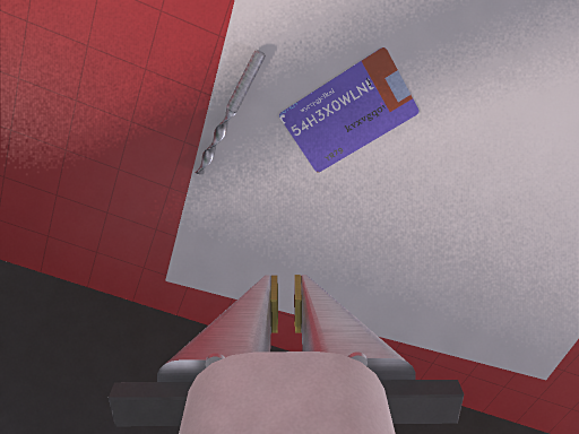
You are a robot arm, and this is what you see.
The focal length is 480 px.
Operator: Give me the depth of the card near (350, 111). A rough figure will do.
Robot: 34 cm.
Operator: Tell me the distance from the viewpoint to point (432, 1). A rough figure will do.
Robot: 31 cm.
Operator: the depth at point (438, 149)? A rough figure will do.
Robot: 35 cm.
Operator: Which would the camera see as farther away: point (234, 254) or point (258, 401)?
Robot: Point (234, 254).
